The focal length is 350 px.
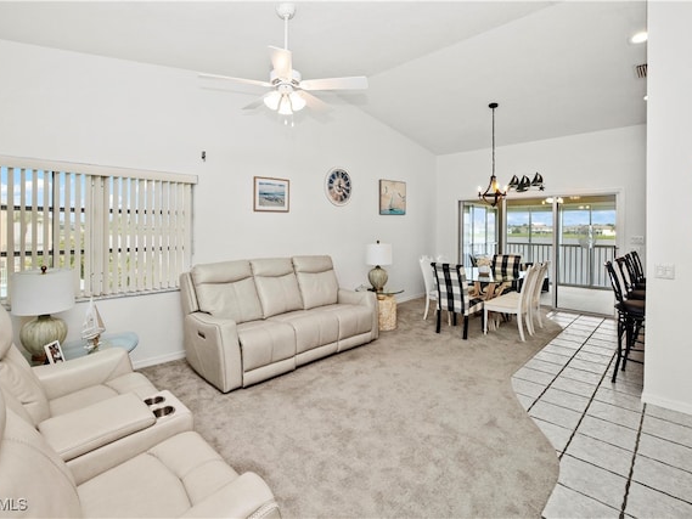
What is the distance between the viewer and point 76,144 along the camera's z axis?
3.04m

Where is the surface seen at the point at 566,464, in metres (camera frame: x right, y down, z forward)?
(1.31, 1.23, 2.15)

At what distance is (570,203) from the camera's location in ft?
19.7

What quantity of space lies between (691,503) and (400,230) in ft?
16.4

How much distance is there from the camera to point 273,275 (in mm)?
4092

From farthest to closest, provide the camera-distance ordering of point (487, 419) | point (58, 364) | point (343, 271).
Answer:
point (343, 271) → point (487, 419) → point (58, 364)

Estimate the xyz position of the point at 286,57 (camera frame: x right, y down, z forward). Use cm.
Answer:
(-40, -133, 230)

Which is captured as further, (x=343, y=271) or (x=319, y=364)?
(x=343, y=271)

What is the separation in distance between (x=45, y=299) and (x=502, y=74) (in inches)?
202

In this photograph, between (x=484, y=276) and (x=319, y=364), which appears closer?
(x=319, y=364)

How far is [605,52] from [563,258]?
426cm

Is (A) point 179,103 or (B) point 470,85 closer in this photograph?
(A) point 179,103

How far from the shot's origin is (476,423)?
2.56 m

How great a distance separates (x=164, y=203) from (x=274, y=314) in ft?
5.39

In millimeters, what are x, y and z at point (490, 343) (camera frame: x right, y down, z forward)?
(1745, 1020, 4332)

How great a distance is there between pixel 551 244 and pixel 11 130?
766cm

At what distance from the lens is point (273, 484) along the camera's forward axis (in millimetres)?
1932

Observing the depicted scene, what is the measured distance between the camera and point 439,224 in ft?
24.2

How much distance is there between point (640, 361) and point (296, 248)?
403 centimetres

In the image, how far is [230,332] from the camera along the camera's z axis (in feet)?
9.71

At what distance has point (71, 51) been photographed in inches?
118

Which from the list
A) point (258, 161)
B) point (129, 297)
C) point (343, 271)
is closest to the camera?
point (129, 297)

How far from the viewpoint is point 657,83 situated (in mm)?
2788
